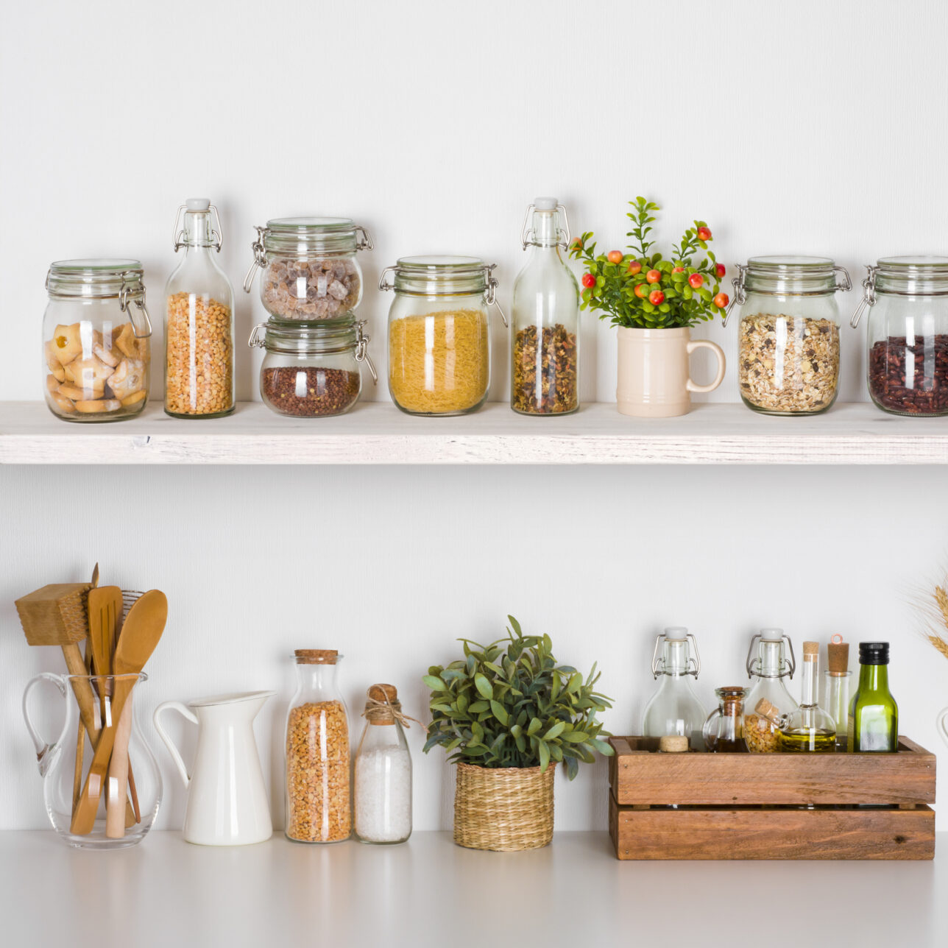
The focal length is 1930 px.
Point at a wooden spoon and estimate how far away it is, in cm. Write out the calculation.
Pixel: (124, 665)
Opposite edges: (77, 833), (154, 590)
Size in the image = sqrt((154 - 77)^2 + (833 - 590)^2) = 255 px
Physical size: about 27.6 cm
Depth = focal length * physical size / size in the image = 1930 * 27.6 / 255 = 208.9 cm
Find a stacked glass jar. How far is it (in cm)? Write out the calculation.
Pixel: (309, 315)
Opposite edges: (309, 218), (311, 416)
Size in the image = sqrt((311 - 309)^2 + (416 - 218)^2) = 198 px
Physical size: about 20.6 cm
Depth = focal length * physical size / size in the image = 1930 * 20.6 / 198 = 200.8 cm
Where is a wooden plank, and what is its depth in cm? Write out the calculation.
Pixel: (773, 833)
Opposite edges: (609, 833), (934, 835)
Size in the image = sqrt((934 - 609)^2 + (835 - 833)^2) = 325 px
Physical size: about 34.7 cm
Depth = focal length * physical size / size in the image = 1930 * 34.7 / 325 = 206.1 cm
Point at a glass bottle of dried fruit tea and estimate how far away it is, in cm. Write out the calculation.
Pixel: (543, 316)
Opposite edges: (543, 413), (545, 196)
Size in the image = sqrt((545 - 543)^2 + (413 - 196)^2) = 217 px
Physical size: about 22.7 cm
Depth = focal length * physical size / size in the image = 1930 * 22.7 / 217 = 201.9 cm
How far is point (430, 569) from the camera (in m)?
2.156
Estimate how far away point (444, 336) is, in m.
1.986
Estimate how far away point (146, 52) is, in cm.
207.5
